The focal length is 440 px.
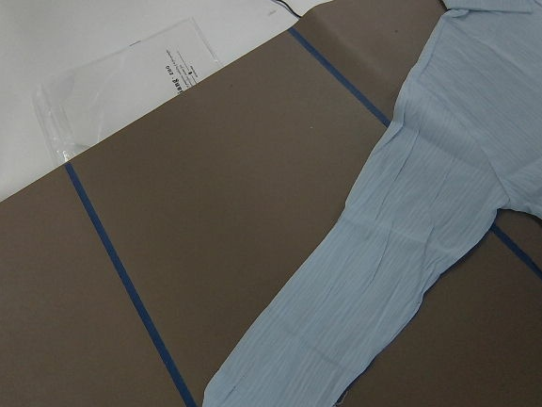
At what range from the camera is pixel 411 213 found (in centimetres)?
53.7

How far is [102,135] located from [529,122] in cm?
67.0

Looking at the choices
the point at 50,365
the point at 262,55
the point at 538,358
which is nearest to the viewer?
the point at 538,358

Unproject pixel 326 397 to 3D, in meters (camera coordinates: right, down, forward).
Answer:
(0.059, 0.204, 0.464)

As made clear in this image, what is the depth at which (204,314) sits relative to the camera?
517 mm

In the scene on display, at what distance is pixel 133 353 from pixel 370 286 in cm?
28.5

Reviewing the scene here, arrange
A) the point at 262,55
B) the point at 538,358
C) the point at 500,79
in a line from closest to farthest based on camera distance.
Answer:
the point at 538,358 → the point at 500,79 → the point at 262,55

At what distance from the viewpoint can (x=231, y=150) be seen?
0.608 metres

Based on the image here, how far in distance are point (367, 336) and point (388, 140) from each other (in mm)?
255

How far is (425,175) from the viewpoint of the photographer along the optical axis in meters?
0.556

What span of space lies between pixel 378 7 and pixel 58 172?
54.8 cm

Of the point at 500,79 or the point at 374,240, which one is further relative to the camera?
the point at 500,79

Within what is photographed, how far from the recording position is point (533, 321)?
47.0 centimetres

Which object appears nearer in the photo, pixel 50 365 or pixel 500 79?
pixel 50 365

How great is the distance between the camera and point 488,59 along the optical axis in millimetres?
618

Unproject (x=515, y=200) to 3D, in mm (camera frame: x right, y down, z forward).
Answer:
(294, -4, 527)

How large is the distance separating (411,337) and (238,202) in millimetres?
263

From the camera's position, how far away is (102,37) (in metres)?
0.885

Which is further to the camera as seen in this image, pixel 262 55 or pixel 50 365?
pixel 262 55

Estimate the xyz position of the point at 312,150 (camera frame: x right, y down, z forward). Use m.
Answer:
(0.057, -0.072, 0.593)

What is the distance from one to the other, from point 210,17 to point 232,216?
50.0 cm

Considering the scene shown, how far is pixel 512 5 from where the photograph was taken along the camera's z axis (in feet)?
2.143

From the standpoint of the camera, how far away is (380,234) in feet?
1.739
